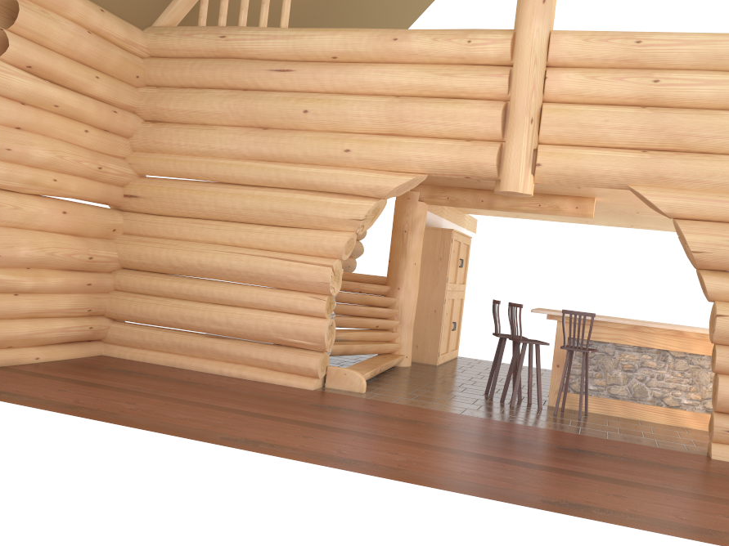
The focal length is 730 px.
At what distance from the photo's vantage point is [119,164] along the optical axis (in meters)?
9.65

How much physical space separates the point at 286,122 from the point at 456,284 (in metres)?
5.45

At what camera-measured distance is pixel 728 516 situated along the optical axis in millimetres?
5379

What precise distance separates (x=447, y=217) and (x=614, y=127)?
7.04 m

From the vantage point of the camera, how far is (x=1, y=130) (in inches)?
309

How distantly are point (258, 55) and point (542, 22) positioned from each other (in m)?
3.61

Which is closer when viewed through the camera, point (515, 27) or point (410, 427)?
point (410, 427)

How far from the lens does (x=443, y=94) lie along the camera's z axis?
8.64m

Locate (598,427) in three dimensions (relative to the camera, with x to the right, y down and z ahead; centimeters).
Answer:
(276, 182, 847)

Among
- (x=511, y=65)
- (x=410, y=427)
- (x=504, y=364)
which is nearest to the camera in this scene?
(x=410, y=427)

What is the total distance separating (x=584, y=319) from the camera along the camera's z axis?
8798 millimetres

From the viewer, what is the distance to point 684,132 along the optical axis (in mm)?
7655

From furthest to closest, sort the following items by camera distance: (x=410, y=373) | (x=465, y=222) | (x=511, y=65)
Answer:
(x=465, y=222) → (x=410, y=373) → (x=511, y=65)

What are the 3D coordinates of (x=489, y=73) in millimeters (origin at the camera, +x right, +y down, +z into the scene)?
(1455, -2323, 8392)

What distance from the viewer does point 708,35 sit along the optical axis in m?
7.67

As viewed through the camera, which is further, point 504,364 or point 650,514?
point 504,364

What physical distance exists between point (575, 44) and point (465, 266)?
6.65 metres

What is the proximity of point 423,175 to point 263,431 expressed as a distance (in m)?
3.71

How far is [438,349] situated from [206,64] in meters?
6.11

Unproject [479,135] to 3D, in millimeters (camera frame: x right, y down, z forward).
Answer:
(1347, -1608, 8431)

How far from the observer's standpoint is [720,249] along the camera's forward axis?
7446 millimetres

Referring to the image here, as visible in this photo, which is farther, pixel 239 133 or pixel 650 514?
pixel 239 133

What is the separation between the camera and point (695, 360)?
358 inches
